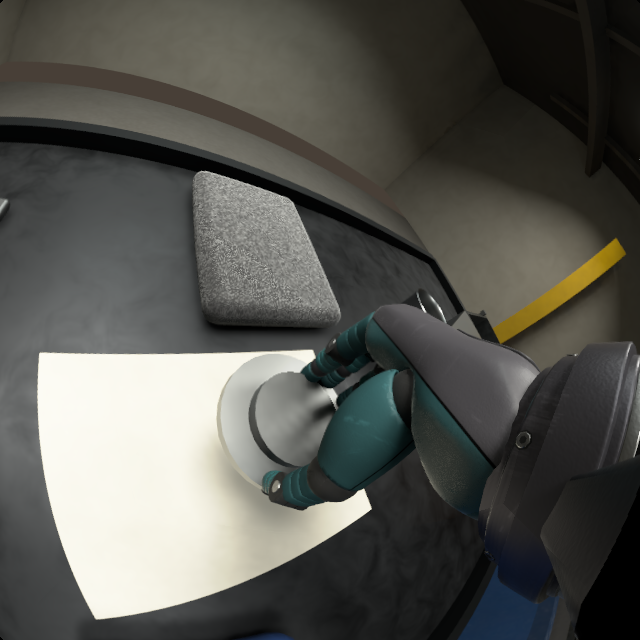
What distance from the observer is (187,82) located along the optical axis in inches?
103.34

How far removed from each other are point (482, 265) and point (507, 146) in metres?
2.763

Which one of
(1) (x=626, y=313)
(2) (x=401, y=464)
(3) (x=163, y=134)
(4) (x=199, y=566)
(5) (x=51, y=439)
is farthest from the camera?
(1) (x=626, y=313)

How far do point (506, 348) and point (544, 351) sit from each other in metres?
5.317

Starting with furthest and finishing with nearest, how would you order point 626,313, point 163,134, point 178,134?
1. point 626,313
2. point 178,134
3. point 163,134

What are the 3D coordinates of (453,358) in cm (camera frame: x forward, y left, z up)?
(6.7, -3.6, -1.0)

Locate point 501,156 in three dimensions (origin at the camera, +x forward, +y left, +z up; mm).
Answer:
(4040, -3778, 3403)

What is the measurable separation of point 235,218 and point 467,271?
5.435 metres

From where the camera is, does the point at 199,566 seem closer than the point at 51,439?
No

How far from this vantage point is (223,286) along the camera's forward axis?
0.959ft

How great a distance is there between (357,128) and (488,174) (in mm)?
2864

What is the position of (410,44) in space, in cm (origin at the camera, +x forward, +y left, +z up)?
(281.9, -159.8, 486.4)

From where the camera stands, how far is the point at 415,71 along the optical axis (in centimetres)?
337.2

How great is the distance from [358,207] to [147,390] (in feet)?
13.451

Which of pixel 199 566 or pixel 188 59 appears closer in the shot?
pixel 199 566

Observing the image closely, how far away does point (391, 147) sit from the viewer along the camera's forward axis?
16.636 feet

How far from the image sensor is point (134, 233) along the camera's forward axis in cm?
28.6

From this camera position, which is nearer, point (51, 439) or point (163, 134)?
point (51, 439)

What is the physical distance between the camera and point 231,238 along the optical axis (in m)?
0.342

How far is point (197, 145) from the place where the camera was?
2.052m

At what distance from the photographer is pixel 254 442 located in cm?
14.6

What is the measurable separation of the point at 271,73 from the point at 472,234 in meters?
4.720

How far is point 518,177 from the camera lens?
384.6 centimetres
